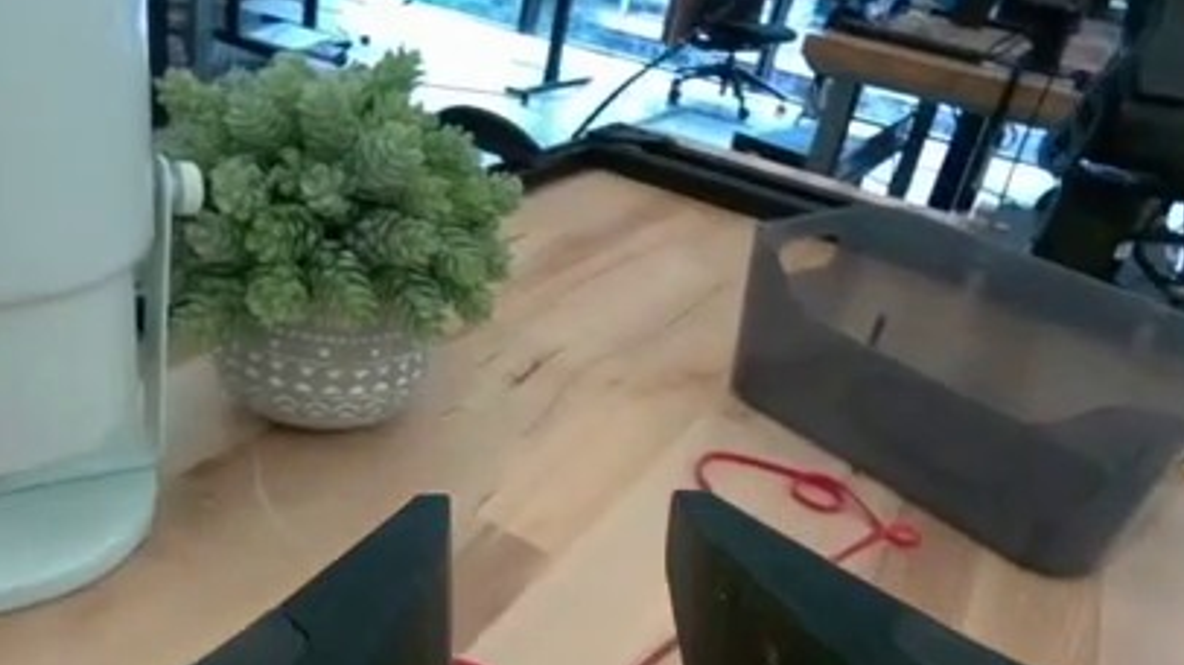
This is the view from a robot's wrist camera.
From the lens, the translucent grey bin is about 36.9cm away.
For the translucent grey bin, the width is 17.9cm.
